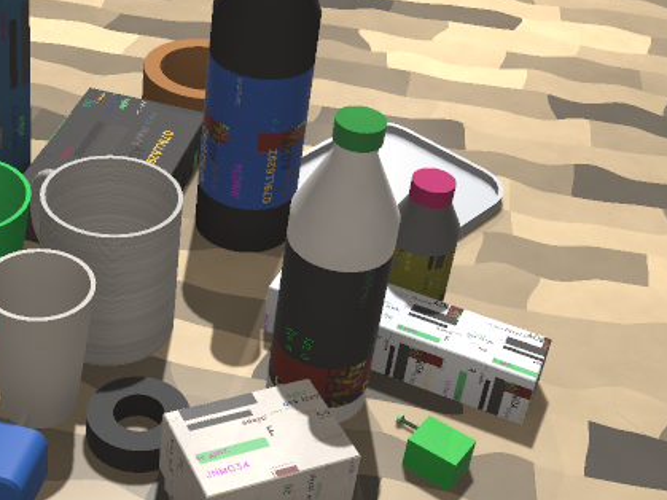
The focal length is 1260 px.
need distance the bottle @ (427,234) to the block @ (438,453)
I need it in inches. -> 6.0
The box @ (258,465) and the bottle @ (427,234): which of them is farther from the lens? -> bottle
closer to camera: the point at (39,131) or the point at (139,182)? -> point at (139,182)
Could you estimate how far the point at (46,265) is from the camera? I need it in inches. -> 30.2
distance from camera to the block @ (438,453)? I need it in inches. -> 30.6
